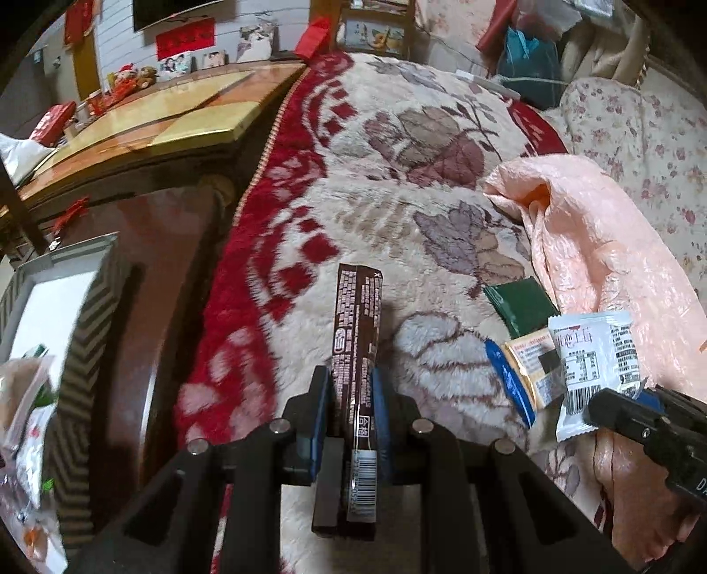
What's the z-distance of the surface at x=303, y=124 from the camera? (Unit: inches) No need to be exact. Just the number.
12
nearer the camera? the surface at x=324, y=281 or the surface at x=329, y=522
surface at x=329, y=522
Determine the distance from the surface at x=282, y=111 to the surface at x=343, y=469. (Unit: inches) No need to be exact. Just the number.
17
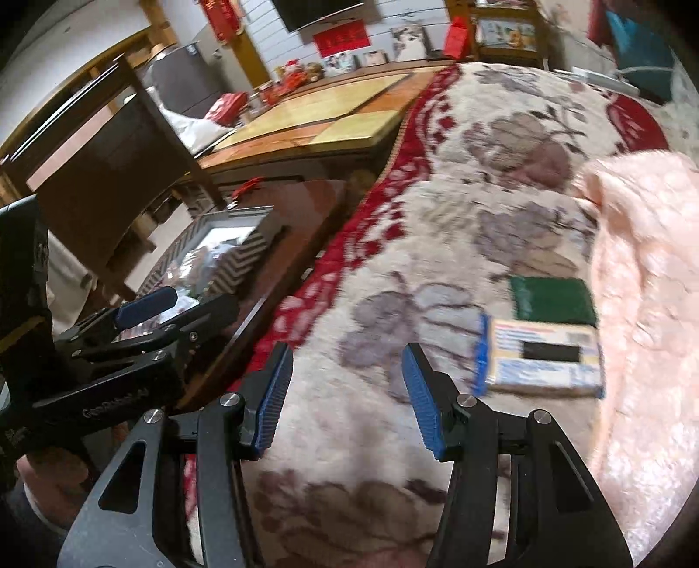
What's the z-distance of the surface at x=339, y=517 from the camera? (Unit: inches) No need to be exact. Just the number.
6
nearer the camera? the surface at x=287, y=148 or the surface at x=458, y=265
surface at x=458, y=265
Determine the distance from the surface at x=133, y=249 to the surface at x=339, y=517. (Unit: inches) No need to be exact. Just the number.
108
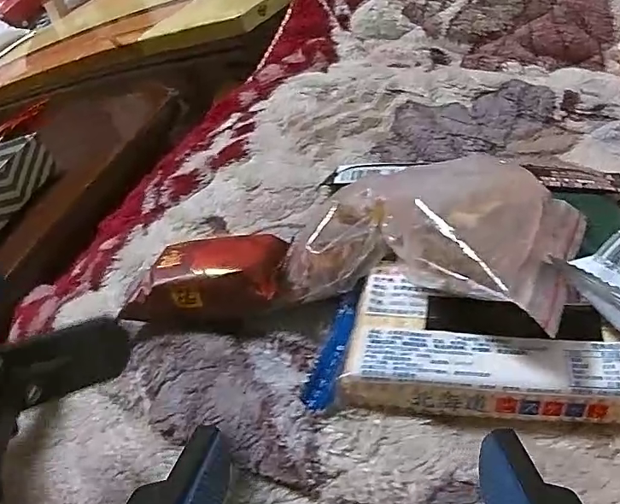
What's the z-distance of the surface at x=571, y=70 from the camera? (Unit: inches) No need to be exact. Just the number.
13
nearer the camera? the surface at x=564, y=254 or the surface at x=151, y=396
surface at x=564, y=254
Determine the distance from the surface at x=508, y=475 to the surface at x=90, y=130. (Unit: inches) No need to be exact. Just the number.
17
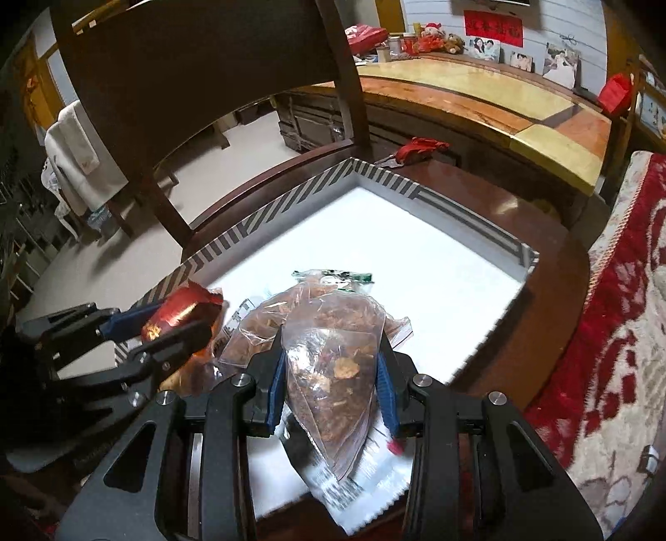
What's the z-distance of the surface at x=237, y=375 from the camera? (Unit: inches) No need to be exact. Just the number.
3
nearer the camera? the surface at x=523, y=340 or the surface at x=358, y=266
surface at x=523, y=340
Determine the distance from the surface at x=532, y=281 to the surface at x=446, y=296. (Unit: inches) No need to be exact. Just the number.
3
